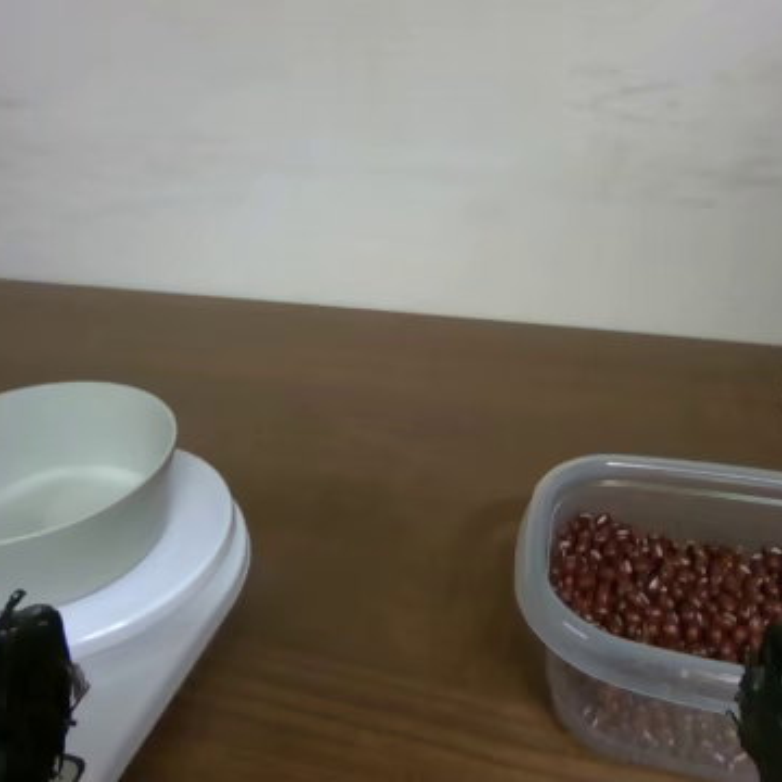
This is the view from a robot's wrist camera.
Operator: In the direction the fingers point, how far is the scale seen at (142, 626) ahead of the jaws? Roughly is fine.
Robot: 14 cm more.
Operator: sideways move needed to align with the scale seen at (142, 626)? Roughly is fine.
Robot: I'd say 11 cm left.
